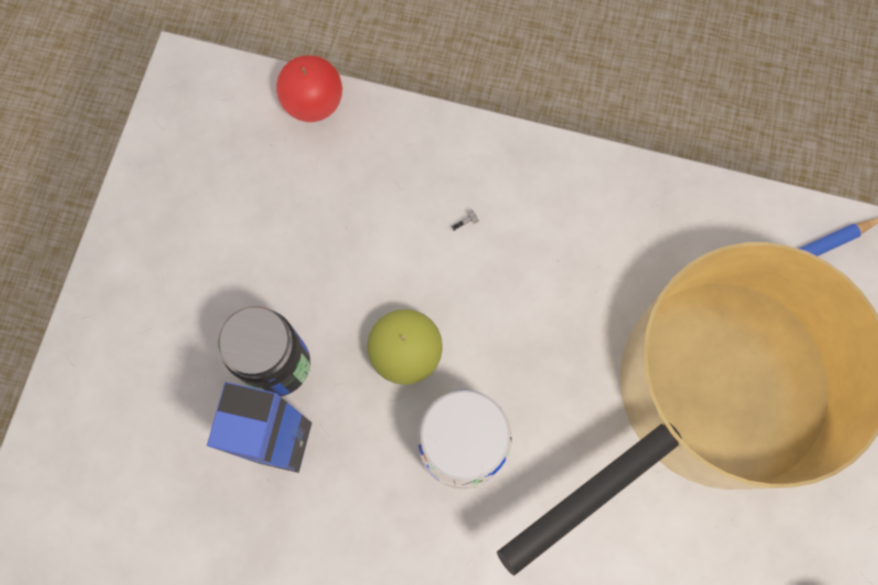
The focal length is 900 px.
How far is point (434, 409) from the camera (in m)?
0.72
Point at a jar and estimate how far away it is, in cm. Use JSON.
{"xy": [464, 439], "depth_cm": 71.0}
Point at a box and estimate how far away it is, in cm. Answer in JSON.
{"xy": [260, 428], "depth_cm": 63.7}
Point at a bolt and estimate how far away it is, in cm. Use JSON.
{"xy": [466, 220], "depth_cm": 86.5}
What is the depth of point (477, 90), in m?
1.79
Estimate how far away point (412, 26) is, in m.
1.82
